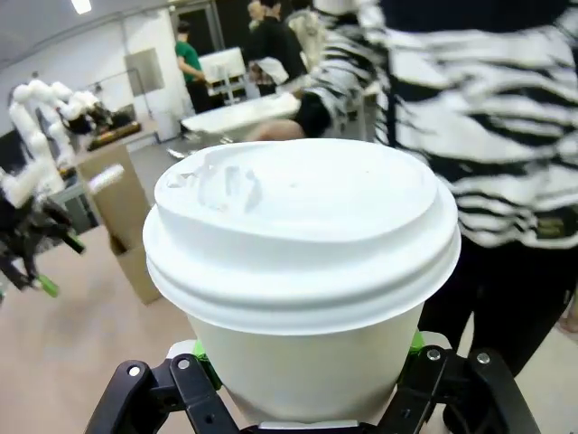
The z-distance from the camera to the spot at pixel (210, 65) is 4.17m.
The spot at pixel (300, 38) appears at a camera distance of 2.86m.
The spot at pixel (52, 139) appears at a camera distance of 2.15m.
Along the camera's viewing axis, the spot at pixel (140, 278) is 0.46m out.
